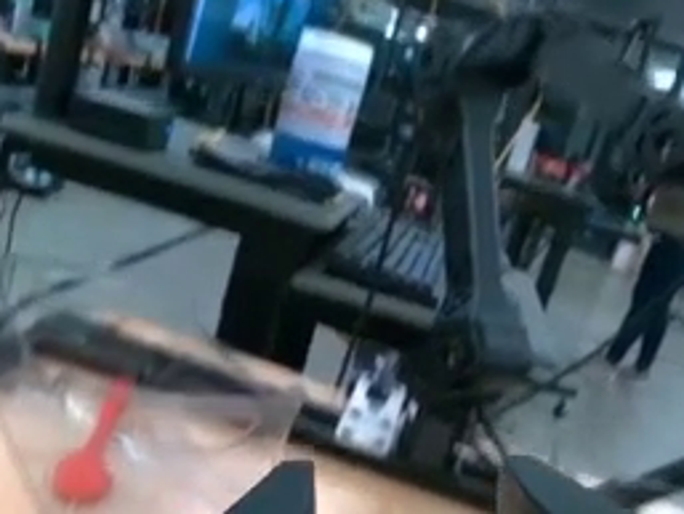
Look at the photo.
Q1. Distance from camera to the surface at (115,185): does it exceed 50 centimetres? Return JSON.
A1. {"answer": true}

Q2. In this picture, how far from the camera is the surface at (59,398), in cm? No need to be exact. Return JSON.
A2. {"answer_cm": 69}

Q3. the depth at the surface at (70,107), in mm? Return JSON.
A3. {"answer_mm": 1170}

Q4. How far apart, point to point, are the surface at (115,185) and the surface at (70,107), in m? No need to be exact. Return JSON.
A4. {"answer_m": 0.14}

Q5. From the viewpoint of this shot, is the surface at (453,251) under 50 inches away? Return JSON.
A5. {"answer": true}

